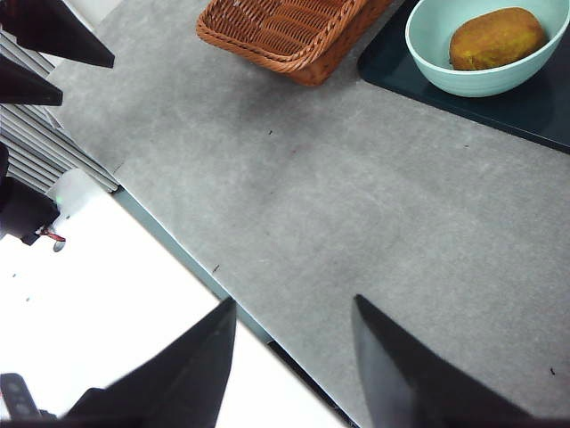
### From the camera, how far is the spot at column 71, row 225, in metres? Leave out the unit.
0.492

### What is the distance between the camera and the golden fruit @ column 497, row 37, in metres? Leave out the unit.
0.318

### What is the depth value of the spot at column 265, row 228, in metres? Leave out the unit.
0.379

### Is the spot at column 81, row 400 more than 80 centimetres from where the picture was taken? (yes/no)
no

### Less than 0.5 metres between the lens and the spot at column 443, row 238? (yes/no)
yes

